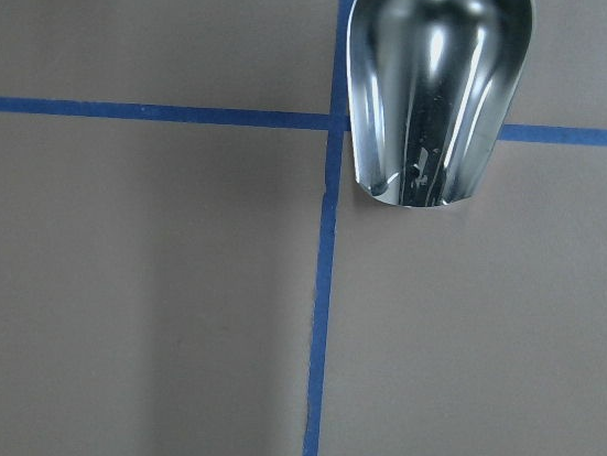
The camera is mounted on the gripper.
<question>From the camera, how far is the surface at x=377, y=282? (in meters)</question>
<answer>The depth is 0.328 m.</answer>
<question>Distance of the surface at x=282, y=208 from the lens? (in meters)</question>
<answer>It's about 0.329 m away.</answer>
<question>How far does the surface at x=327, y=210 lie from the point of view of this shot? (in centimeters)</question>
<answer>32.7 cm from the camera.</answer>
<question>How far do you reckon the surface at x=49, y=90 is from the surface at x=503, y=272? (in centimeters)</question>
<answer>Approximately 31.9 cm.</answer>
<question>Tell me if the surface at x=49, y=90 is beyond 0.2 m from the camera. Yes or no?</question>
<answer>Yes</answer>
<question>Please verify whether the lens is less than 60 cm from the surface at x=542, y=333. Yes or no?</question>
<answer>Yes</answer>
